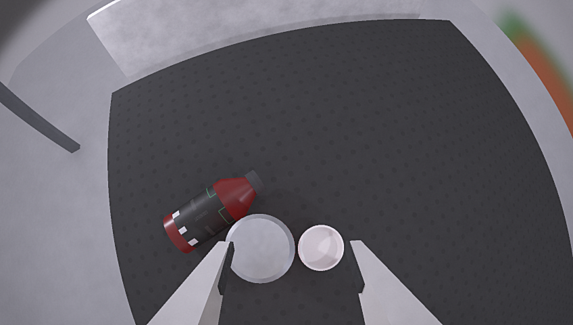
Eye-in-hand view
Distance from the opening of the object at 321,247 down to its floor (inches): 0.4
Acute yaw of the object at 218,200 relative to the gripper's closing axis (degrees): 36
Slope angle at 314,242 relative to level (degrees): 0
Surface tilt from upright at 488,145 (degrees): 90
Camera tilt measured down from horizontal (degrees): 69
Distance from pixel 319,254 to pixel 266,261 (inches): 5.6
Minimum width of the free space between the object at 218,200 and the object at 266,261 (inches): 0.9
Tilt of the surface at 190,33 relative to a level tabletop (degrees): 90
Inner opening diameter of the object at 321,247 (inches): 2.1
